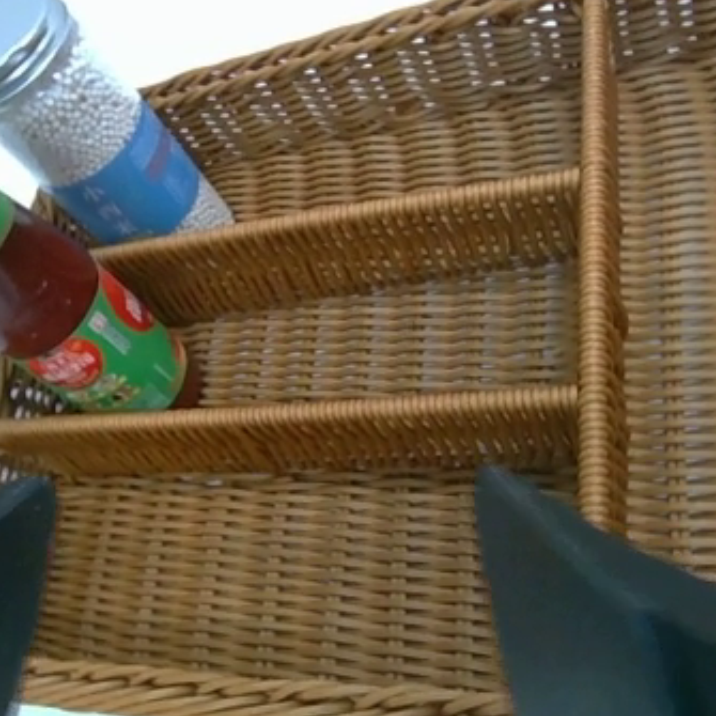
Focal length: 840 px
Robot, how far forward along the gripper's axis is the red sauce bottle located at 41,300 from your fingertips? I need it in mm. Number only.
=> 141
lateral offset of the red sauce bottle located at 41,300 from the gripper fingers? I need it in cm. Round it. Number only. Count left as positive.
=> 9
